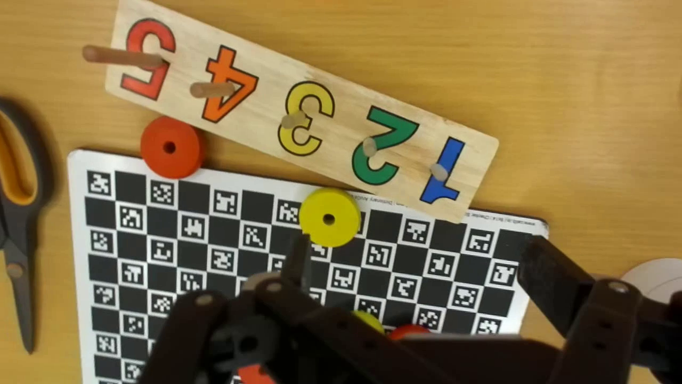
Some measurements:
Along the image's vertical axis, the number board located at (354, 113) is displaced from the yellow circle located at (330, 212) in this direction: up.
Which way the number board located at (354, 113) moves to reach the orange circle located at (171, 144), left or right in the image: left.
With respect to the yellow circle located at (330, 212), the orange circle located at (171, 144) is positioned to the left in the frame.
